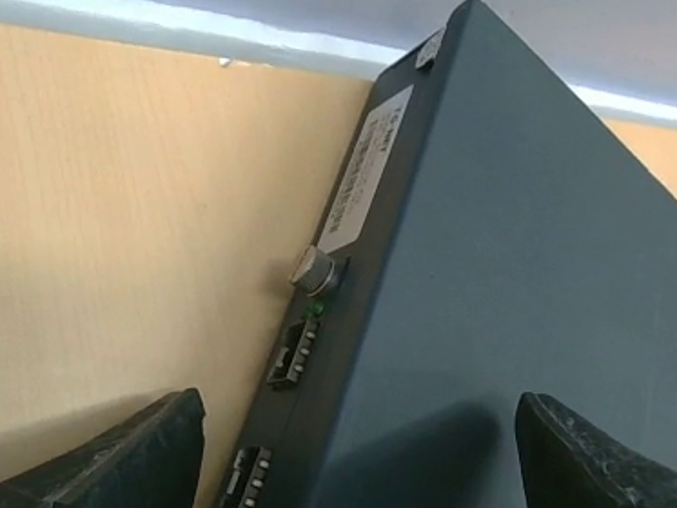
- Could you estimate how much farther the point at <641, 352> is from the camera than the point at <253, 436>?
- approx. 1.4 in
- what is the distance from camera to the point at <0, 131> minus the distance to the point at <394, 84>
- approx. -1.7 in
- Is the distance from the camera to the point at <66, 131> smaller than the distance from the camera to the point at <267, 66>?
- yes
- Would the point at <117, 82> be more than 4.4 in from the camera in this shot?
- yes
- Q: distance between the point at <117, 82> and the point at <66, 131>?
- approx. 0.7 in
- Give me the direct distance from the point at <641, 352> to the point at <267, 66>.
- approx. 5.0 in
